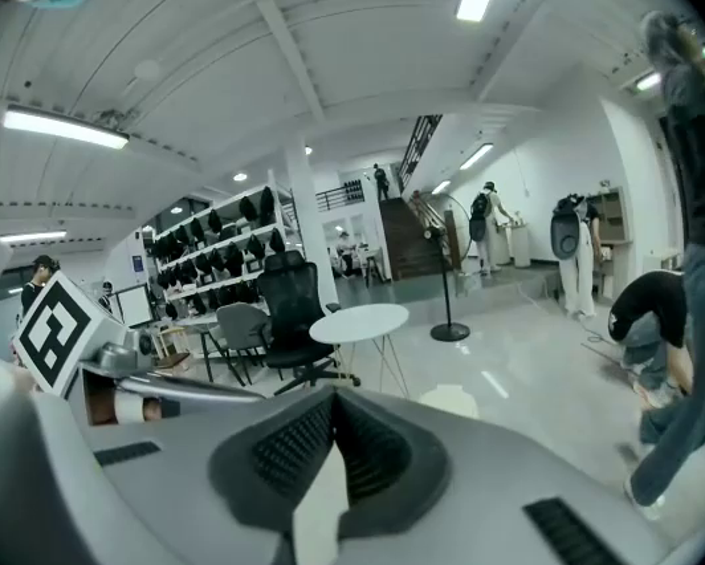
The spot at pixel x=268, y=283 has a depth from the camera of 5.1 ft.
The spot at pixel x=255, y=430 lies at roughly 0.2 ft from the camera.
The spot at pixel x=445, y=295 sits 6.3 ft from the camera.
